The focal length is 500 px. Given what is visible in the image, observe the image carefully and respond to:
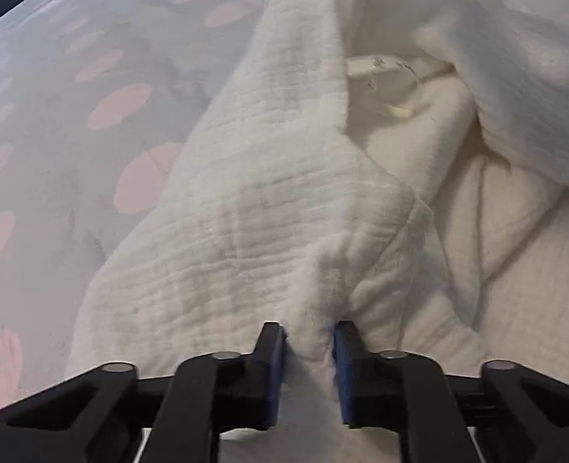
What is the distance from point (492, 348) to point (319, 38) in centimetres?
15.5

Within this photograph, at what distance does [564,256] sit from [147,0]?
2.312 ft

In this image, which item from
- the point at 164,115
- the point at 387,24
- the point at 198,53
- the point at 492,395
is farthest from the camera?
the point at 198,53

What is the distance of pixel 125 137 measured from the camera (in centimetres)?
41.3

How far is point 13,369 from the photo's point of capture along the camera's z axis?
0.28m

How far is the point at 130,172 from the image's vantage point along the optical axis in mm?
372

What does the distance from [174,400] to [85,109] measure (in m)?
0.47

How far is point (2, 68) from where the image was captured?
2.532 feet

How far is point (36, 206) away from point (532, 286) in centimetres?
37.8

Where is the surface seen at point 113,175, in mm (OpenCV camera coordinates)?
(-137, -44, 378)

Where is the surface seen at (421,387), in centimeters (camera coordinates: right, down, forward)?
(2.6, 3.0, 8.8)

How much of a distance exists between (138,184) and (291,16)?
0.613 feet

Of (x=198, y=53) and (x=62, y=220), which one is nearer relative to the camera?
(x=62, y=220)

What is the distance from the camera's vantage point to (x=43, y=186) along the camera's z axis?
0.41 meters

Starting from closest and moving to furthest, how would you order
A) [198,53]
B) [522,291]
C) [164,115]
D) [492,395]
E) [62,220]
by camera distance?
[492,395]
[522,291]
[62,220]
[164,115]
[198,53]

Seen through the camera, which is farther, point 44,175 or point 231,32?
point 231,32

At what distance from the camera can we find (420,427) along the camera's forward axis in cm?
7.4

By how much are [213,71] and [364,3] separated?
0.25m

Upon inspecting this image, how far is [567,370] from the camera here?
17.0 cm

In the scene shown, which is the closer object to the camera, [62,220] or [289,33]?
[289,33]

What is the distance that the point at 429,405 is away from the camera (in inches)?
3.18

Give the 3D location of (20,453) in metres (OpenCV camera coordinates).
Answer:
(-0.040, 0.034, 0.062)

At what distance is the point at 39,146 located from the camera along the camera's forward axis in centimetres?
47.1
